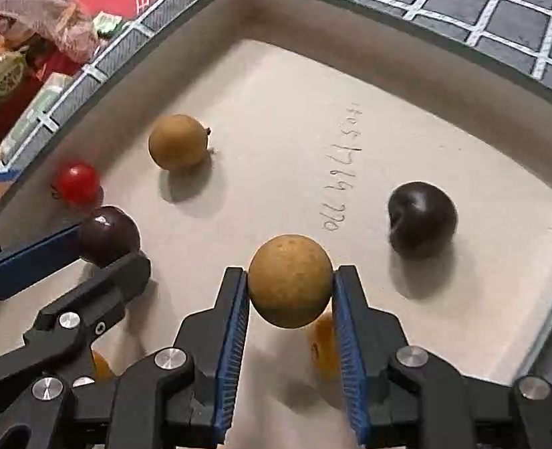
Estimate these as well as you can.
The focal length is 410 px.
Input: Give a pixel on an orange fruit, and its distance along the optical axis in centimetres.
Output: (323, 344), 13.4 cm
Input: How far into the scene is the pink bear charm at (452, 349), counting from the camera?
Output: I don't see the pink bear charm anywhere in the frame.
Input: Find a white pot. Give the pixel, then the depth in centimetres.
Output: This photo doesn't show any white pot.
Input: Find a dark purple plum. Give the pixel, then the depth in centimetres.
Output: (108, 233), 15.2 cm
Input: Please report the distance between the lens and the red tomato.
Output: Roughly 17.9 cm.
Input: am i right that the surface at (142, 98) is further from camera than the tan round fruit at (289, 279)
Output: Yes.
